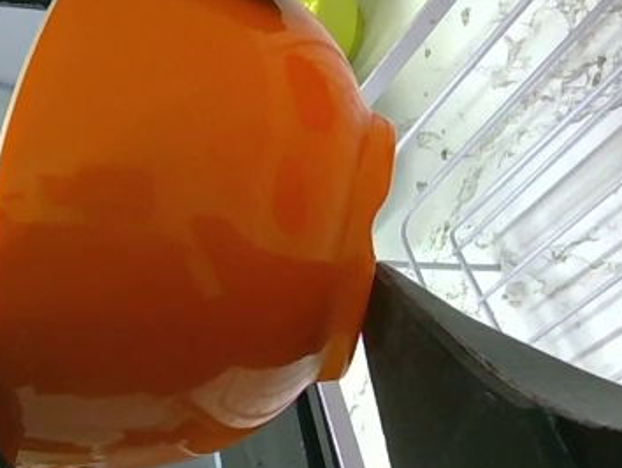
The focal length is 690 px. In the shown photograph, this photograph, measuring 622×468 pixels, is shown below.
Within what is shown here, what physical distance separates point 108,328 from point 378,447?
0.35 metres

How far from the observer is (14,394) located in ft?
0.33

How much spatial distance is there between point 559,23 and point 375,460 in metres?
0.27

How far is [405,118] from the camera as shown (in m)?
0.45

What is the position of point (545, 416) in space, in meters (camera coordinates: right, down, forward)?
(0.024, 0.018, 0.076)

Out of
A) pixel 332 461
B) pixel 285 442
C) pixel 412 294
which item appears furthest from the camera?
pixel 285 442

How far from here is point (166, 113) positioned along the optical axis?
0.322 feet

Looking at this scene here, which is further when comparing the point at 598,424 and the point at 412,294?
the point at 412,294

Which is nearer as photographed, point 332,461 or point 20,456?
point 20,456

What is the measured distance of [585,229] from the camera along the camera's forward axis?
0.33m

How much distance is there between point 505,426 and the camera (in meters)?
0.08

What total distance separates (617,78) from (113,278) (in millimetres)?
270

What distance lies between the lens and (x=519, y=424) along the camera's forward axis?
8.0cm

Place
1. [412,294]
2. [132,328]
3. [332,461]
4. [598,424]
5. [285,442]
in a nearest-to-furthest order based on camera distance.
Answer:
[598,424], [132,328], [412,294], [332,461], [285,442]

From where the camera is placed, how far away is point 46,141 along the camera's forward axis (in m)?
0.09

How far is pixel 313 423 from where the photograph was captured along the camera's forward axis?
49.4 cm

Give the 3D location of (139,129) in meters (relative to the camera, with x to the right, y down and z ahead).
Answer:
(-0.025, -0.015, 0.096)

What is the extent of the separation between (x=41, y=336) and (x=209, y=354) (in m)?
0.03

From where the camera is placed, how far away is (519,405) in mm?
81

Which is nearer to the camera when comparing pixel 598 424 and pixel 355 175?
pixel 598 424

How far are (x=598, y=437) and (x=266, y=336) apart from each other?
0.06m

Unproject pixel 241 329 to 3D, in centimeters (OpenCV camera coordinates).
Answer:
(-1.1, 1.5, 10.7)

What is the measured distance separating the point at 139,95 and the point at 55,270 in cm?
2.8
